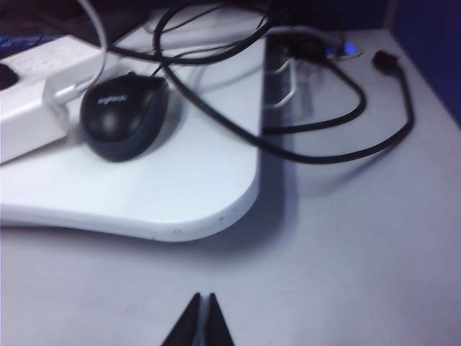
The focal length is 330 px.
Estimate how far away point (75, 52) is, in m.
0.326
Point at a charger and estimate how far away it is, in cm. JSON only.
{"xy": [32, 114], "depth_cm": 22.7}
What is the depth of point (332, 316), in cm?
19.5
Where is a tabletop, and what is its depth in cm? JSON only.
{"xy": [345, 251], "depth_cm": 22.8}
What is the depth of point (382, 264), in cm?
21.8
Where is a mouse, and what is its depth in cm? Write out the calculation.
Location: (124, 113)
Opposite edges: (83, 131), (169, 102)
Apparent size = sqrt((169 - 83)^2 + (131 - 102)^2) = 91 px
Physical size: about 6.8 cm
Depth = focal length * physical size / apparent size = 330 * 6.8 / 91 = 24.7 cm
